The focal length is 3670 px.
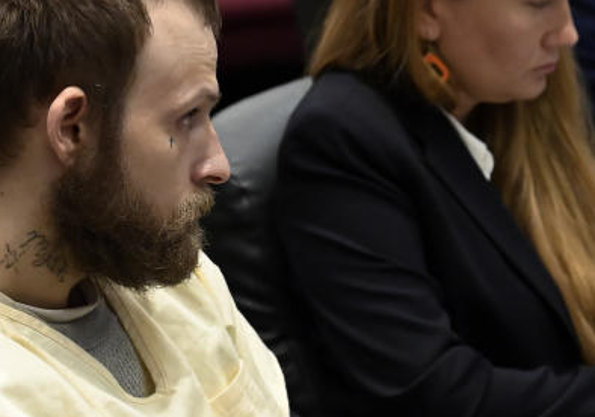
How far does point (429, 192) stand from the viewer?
4.43 m

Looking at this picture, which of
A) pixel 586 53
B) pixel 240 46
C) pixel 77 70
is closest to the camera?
pixel 77 70

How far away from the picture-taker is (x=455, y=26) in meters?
4.49

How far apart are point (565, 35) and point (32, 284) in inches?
55.1

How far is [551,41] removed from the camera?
457 centimetres

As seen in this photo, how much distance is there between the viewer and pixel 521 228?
471cm

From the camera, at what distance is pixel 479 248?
452 cm

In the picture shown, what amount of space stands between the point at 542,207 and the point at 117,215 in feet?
4.85

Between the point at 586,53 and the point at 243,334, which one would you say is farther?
the point at 586,53

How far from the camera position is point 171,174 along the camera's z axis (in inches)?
135

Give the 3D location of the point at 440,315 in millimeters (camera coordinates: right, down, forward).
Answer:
(170, 127, 4369)

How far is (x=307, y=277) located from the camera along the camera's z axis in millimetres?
4375

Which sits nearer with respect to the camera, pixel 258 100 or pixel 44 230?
pixel 44 230

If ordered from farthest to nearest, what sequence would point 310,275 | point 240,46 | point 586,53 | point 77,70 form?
point 240,46 > point 586,53 > point 310,275 > point 77,70

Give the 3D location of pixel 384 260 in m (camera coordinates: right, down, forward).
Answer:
(0.10, 0.06, 4.33)

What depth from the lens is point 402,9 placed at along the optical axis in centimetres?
447

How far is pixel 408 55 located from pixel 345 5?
15 centimetres

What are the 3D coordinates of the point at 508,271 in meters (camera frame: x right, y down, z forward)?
(0.26, 0.08, 4.56)

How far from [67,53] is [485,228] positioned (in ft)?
4.25

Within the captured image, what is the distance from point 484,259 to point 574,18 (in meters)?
1.22

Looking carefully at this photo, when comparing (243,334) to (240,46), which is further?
(240,46)

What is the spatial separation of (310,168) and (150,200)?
3.18ft

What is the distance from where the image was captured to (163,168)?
3424 millimetres
